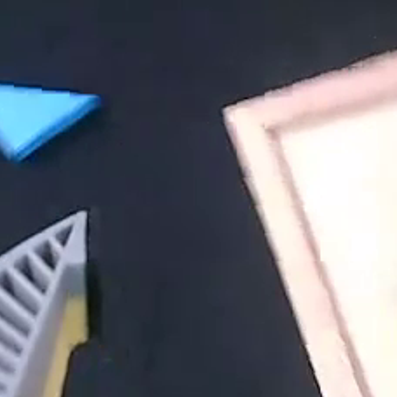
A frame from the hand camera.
What's the depth of the tray at 291,227 in this frame? Roughly is fine.
252 millimeters.
Give me the range from the camera to point 350,390. Roughly is fine.
238 millimeters.
Find the distance between the blue triangle at 27,114 and the camera. Roughly is fine.
267 millimeters.
How far away from the viewer does point 218,140 sit? Roughly is fine.
267 millimeters.
How far away from the viewer does point 164,256 sit? Roughly is fine.
257 millimeters.
